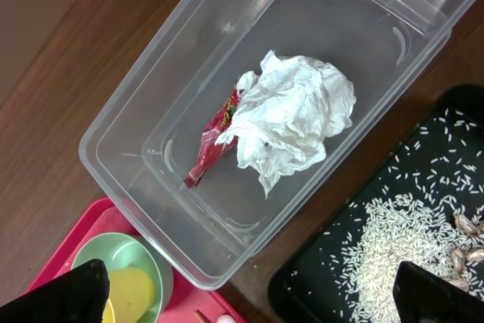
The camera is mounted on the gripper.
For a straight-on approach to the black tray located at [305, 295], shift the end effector 0.057 m right and 0.184 m down.
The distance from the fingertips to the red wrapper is 0.243 m.
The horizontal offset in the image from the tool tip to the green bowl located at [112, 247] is 0.160 m left.
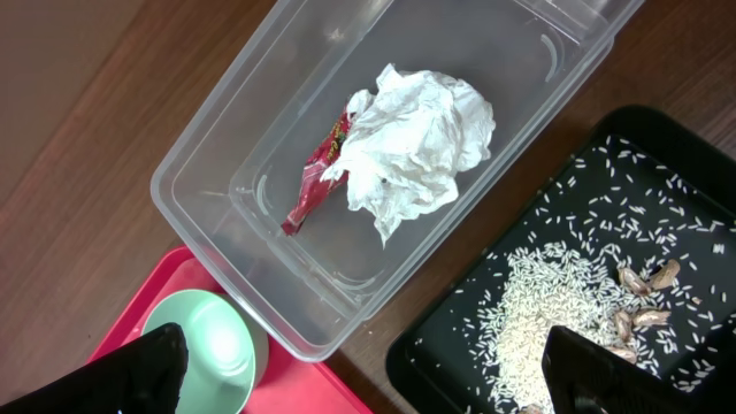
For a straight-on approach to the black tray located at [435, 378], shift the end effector 0.059 m right and 0.191 m down.
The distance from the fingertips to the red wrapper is 0.243 m.
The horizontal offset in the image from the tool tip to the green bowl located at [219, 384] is 0.136 m left.
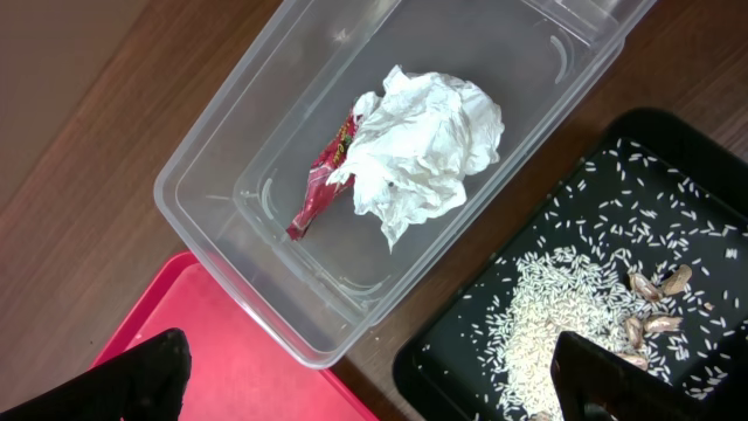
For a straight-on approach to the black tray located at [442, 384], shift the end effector 0.059 m right and 0.190 m down.
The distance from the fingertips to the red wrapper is 0.242 m.
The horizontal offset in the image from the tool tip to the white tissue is 0.042 m right.
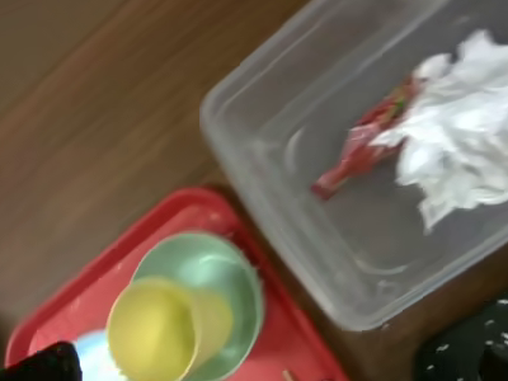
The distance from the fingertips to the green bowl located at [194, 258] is 0.270 m.
